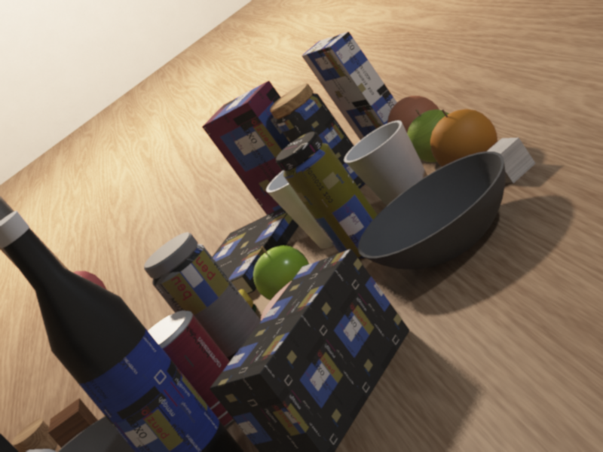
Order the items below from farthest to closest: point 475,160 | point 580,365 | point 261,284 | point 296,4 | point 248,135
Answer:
point 296,4, point 248,135, point 261,284, point 475,160, point 580,365

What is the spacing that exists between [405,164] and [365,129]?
10.35 inches

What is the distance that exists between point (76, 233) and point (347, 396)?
1.694 meters

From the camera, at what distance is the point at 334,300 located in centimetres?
103.5

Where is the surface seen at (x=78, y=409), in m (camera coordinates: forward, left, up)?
(1.367, 0.256, -0.211)

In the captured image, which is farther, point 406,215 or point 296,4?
point 296,4

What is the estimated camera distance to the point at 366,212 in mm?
1326

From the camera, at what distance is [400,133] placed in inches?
53.48

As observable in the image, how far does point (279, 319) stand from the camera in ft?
3.374

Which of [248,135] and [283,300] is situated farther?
[248,135]

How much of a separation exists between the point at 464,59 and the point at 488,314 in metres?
0.857

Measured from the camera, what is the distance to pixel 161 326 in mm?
1183

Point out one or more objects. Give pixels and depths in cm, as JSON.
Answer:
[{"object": "cylinder", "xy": [34, 437], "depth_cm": 143.6}, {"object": "jar", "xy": [202, 291], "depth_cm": 122.7}]

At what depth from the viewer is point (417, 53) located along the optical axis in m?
2.041

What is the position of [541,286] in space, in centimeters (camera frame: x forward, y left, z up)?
(100.7, -20.3, -5.1)

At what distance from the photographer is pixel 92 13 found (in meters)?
4.465

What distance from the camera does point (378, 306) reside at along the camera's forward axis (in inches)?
42.26

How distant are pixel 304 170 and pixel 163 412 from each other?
36.6cm
